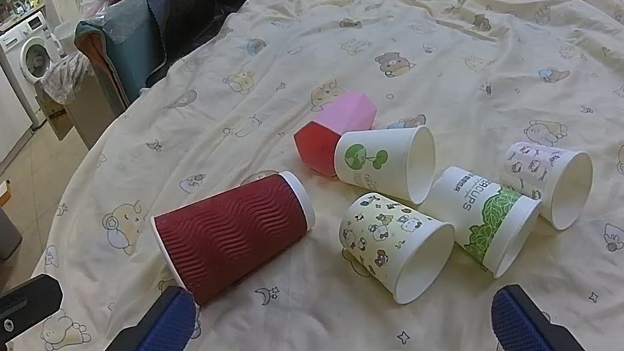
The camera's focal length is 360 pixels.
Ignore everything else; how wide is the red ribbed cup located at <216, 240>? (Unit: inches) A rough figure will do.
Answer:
Around 3 in
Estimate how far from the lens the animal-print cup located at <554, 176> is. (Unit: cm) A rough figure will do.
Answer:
Around 25 cm
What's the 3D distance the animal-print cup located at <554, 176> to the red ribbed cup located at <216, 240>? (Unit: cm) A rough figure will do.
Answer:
Around 27 cm
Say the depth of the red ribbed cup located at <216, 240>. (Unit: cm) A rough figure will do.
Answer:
Around 26 cm
